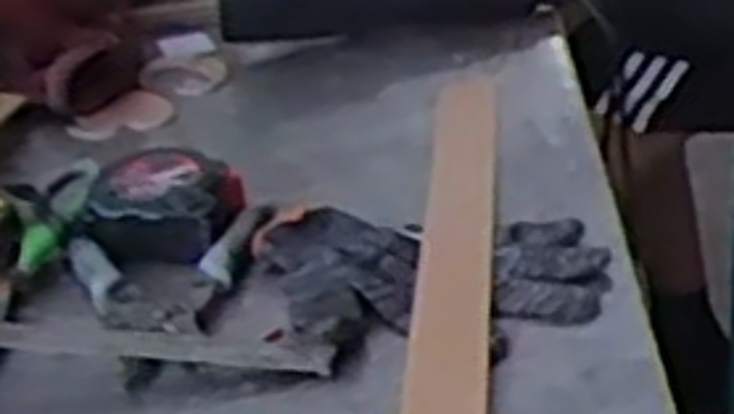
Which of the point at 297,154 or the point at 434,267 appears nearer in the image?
the point at 434,267

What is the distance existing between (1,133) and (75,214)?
0.596ft

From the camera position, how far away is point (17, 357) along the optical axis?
2.657 feet

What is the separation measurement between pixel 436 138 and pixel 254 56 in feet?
0.781

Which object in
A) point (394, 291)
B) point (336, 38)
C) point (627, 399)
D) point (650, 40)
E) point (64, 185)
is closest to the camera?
point (627, 399)

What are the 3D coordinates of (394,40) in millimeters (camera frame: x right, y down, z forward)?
(21, -125, 1224)

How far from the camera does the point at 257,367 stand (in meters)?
0.785

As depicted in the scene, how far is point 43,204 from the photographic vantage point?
0.948 metres

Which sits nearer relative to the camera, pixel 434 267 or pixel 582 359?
pixel 582 359

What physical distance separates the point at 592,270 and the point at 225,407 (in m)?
0.205

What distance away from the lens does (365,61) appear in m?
1.213

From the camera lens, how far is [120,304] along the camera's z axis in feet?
2.818

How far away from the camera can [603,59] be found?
143.2 centimetres

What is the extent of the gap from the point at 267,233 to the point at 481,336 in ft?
0.531

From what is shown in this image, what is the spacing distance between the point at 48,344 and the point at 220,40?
1.583ft

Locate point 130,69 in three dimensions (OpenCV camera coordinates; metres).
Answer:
(-0.168, -0.098, 1.179)

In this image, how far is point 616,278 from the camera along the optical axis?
2.718ft

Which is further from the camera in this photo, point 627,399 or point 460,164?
point 460,164

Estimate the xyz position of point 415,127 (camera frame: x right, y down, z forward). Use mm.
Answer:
(33, -53, 1079)

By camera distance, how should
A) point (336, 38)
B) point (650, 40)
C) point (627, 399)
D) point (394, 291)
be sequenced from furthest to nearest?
point (650, 40), point (336, 38), point (394, 291), point (627, 399)

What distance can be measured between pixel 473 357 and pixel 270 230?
17.2 cm

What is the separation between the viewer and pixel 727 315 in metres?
1.841

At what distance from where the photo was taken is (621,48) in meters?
1.426
